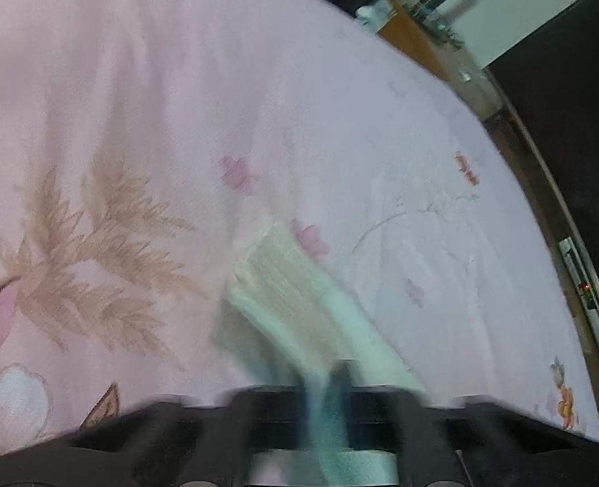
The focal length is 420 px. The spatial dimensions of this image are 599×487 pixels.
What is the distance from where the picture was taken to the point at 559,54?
0.84 meters

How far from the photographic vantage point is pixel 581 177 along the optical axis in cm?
81.1

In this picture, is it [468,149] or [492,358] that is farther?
[468,149]

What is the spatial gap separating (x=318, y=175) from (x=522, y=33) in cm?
143.5

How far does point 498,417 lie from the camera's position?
8.1 cm

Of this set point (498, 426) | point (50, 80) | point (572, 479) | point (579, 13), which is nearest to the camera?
point (572, 479)

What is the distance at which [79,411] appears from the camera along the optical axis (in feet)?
0.28

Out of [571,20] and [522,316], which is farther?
[571,20]

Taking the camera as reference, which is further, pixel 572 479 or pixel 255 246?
pixel 255 246

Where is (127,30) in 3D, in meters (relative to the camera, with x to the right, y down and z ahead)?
(-0.074, -0.091, 0.154)

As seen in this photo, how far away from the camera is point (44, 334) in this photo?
0.09 m

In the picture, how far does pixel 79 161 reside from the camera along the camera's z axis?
0.381 ft

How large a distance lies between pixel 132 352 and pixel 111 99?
0.09 m

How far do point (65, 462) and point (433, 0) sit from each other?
1563 millimetres

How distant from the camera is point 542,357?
285 mm

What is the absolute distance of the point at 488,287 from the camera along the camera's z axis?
264 mm

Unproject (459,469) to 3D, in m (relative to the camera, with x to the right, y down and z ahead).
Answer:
(0.028, 0.039, 0.063)

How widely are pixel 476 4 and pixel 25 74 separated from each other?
168.1cm

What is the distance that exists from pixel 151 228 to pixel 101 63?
7.2 centimetres

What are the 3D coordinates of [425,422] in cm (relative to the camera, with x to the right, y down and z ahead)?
(2.7, 3.9, 8.3)

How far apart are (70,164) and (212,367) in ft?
0.24

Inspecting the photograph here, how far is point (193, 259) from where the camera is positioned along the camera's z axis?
129 mm

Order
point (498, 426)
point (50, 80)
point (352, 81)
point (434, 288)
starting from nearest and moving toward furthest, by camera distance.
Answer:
point (498, 426)
point (50, 80)
point (434, 288)
point (352, 81)
